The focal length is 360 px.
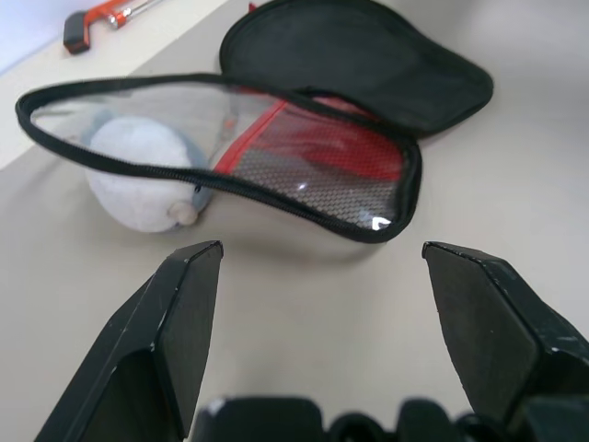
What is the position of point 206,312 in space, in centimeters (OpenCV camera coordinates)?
(-2.0, 2.1, 8.3)

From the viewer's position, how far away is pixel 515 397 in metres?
0.063

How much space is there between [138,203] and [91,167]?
36 mm

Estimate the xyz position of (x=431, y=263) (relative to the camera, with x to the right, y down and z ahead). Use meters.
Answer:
(0.039, 0.012, 0.103)

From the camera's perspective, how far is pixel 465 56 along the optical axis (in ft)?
1.048

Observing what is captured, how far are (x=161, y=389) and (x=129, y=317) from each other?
0.013 metres

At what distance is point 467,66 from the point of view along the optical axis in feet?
0.993

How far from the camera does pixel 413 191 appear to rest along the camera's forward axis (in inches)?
8.90

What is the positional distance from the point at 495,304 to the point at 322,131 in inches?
8.43

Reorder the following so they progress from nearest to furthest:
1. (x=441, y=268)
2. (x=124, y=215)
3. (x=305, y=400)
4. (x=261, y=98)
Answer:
(x=305, y=400), (x=441, y=268), (x=124, y=215), (x=261, y=98)

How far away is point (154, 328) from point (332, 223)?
132 millimetres

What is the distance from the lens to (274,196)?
0.621 ft

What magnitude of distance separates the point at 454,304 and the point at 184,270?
0.062m

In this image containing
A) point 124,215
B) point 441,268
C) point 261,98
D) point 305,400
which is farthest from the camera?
point 261,98

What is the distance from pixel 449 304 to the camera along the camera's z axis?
0.089 meters

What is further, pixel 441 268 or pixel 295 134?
pixel 295 134

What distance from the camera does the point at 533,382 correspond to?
60 millimetres

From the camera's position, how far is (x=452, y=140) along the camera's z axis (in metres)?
0.267

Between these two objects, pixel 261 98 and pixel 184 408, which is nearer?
pixel 184 408

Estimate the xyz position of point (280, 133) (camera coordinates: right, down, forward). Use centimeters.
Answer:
(-1.0, -6.2, 25.8)

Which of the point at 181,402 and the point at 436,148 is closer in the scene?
the point at 181,402

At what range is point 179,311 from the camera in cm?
6.6
